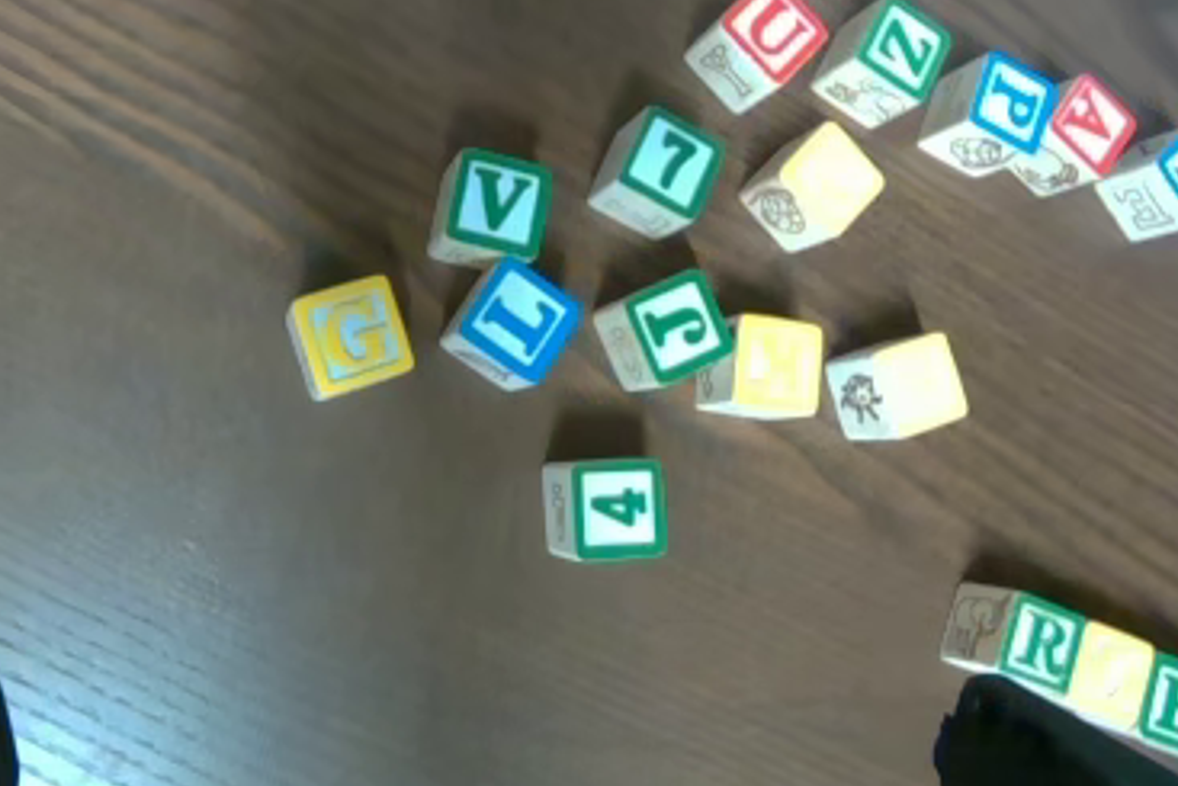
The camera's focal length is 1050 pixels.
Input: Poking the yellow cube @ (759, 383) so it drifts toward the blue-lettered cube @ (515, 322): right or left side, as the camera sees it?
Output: right
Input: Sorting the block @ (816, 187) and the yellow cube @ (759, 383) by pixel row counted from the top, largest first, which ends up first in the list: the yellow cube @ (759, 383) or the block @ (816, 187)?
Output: the yellow cube
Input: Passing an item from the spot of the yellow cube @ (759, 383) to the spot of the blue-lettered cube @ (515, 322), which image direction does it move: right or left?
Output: left
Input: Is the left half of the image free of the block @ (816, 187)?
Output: yes
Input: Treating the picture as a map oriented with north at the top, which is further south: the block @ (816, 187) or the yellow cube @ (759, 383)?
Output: the yellow cube
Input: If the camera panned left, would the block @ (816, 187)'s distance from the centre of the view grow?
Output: yes
